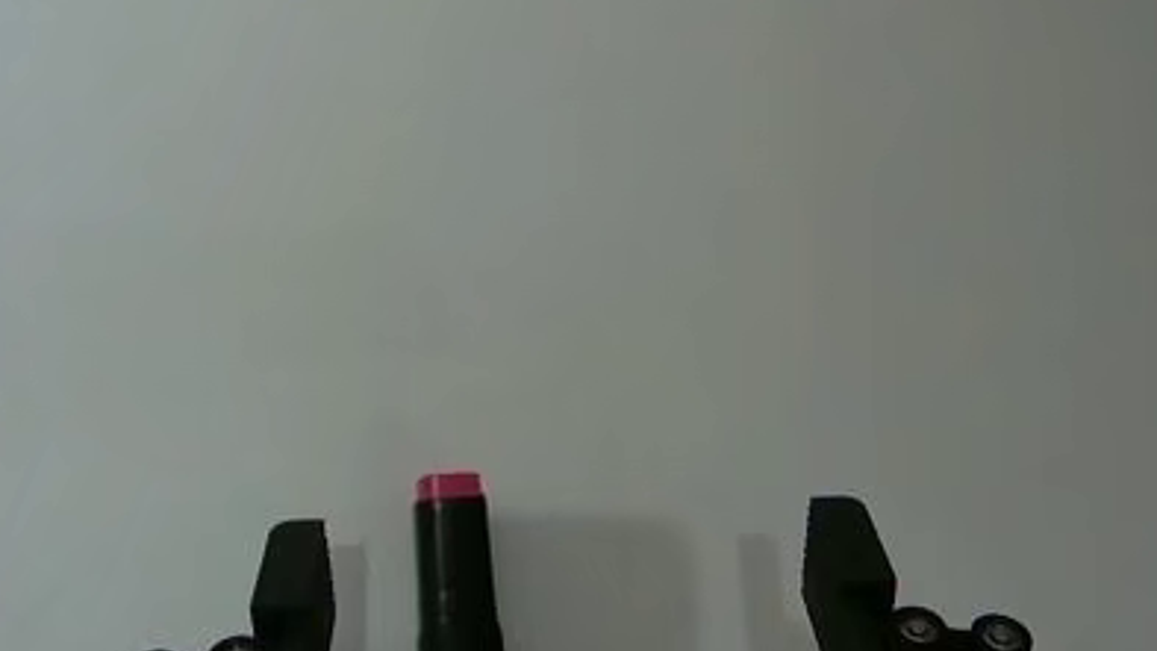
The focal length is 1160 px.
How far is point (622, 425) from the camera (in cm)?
25.3
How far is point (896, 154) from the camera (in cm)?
30.1
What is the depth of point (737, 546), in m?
0.248
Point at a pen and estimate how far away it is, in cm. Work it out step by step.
Location: (454, 628)
Edge pixels: (419, 643), (502, 638)
Size in pixels = sqrt((502 - 419)^2 + (643 - 638)^2) = 83 px
Actual size: about 1.5 cm
Distance from the camera = focal length * actual size / size in pixels = 1160 * 1.5 / 83 = 21.0 cm
